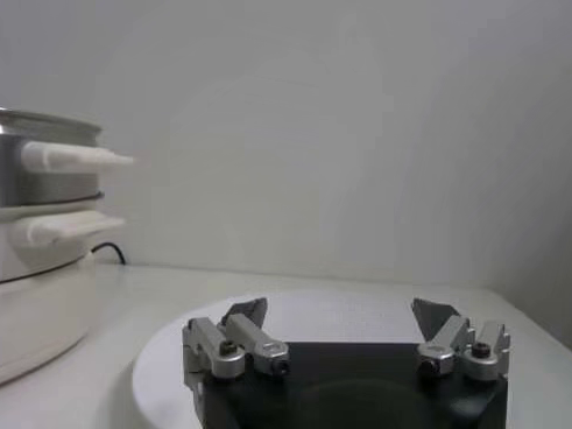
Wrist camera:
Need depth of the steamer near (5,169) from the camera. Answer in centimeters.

It's 31 cm away.

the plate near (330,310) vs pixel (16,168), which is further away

the plate near (330,310)

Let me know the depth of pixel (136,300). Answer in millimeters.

It's about 548 mm away.

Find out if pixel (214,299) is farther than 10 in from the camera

yes

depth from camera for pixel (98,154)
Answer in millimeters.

The depth is 355 mm.

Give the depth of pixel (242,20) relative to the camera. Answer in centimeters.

Approximately 64 cm.

